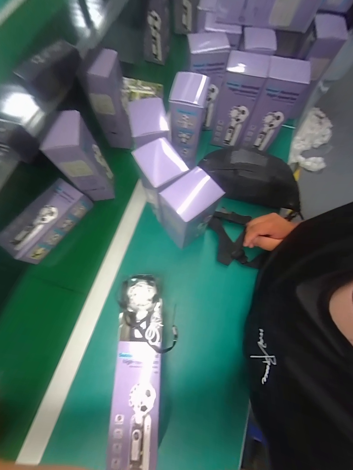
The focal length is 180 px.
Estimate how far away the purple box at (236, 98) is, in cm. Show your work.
Edges: (251, 52), (225, 146)
Actual size: about 24.1 cm
Size in the image = sqrt((251 - 225)^2 + (146 - 52)^2) = 98 px
Depth = focal length * actual size / size in the image = 180 * 24.1 / 98 = 44.3 cm
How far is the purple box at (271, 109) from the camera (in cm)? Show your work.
Edges: (294, 59), (261, 150)
Actual size: about 23.5 cm
Size in the image = sqrt((294 - 261)^2 + (150 - 59)^2) = 97 px
Depth = focal length * actual size / size in the image = 180 * 23.5 / 97 = 43.6 cm
